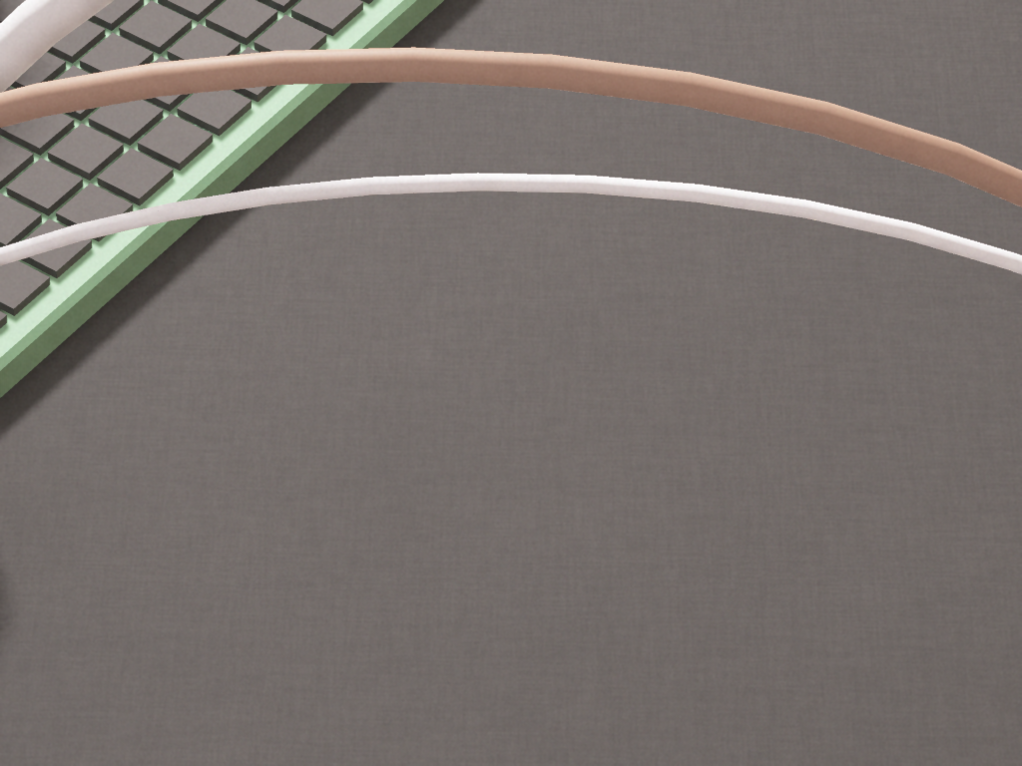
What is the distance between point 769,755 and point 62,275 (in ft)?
0.845

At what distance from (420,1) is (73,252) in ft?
0.518

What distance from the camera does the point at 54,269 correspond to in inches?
42.74

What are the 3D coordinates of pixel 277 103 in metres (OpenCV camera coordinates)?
(-0.071, -0.085, 1.142)

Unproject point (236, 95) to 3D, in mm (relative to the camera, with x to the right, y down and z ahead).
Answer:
(-83, -87, 1140)

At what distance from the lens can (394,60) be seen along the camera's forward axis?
0.808 meters

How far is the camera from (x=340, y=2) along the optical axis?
46.11 inches

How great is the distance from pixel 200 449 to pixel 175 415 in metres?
0.015

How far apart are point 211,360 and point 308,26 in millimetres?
132

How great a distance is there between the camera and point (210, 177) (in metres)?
1.120

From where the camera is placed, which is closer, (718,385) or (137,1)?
(718,385)

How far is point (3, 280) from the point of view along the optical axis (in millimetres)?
1082

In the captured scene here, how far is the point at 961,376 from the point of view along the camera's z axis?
108.4 cm

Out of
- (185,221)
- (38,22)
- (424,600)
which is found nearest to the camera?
(38,22)

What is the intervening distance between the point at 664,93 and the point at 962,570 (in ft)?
0.870

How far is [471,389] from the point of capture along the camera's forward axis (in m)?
1.078

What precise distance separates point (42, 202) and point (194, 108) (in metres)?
0.060

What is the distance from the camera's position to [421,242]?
3.675 ft

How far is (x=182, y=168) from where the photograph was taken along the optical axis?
1121 mm

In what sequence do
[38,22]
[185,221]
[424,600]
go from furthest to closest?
1. [185,221]
2. [424,600]
3. [38,22]

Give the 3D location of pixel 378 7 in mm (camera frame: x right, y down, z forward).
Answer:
(-41, -117, 1174)

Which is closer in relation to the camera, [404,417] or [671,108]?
[404,417]
